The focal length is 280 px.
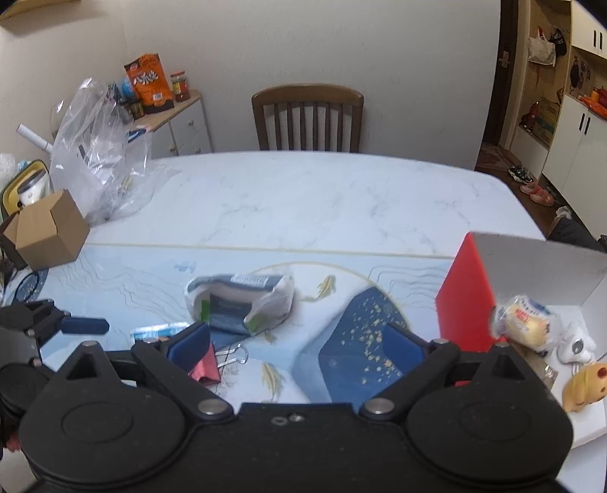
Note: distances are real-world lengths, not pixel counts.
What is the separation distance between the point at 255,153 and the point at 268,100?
58.0 cm

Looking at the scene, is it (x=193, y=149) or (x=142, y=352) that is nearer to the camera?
(x=142, y=352)

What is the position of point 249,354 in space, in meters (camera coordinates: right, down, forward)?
(-0.050, 0.099, 0.281)

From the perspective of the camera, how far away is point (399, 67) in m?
0.885

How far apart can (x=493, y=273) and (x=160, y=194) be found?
1.888ft

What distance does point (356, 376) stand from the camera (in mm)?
258

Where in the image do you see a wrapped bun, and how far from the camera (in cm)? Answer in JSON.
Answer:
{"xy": [524, 322], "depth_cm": 20.7}

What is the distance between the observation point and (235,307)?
0.283 m

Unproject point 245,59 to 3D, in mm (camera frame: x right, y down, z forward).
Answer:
(-216, -819, 933)

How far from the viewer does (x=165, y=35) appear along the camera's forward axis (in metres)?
0.833

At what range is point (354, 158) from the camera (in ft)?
1.842

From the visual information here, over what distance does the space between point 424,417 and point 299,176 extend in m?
0.505

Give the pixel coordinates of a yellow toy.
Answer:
(584, 383)

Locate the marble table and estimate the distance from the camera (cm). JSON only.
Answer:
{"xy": [323, 190], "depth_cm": 48.0}

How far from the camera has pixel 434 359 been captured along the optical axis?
0.253 ft

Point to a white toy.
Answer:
[577, 345]

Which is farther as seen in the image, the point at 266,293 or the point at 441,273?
the point at 441,273

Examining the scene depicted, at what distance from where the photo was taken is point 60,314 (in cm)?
19.0

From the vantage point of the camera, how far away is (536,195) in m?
1.692

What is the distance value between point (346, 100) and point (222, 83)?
535 millimetres

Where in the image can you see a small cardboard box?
(49, 231)

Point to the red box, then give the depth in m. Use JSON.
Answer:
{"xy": [461, 300], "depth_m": 0.236}

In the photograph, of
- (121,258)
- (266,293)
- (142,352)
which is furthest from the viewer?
(121,258)
